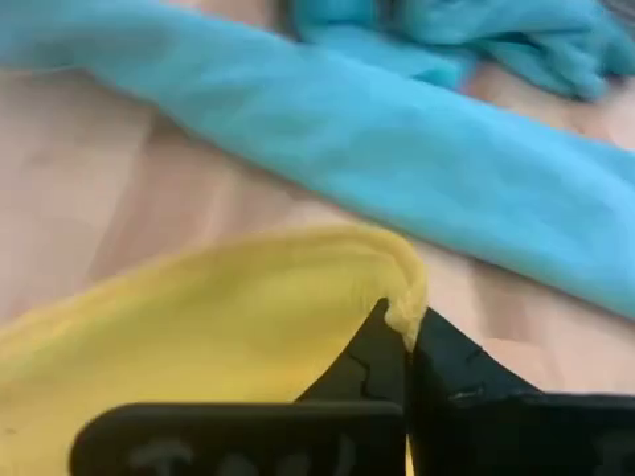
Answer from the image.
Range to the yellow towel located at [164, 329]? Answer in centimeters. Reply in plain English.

The camera sees the yellow towel located at [164, 329] at a depth of 16.6 cm.

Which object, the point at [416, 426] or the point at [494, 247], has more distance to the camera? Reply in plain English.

As for the point at [416, 426] and the point at [494, 247], the farther away is the point at [494, 247].

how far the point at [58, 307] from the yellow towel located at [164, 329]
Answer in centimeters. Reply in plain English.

From the point at [58, 307] to the yellow towel located at [164, 329] it is 4.0 cm.

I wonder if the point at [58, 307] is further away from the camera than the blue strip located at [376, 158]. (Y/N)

N

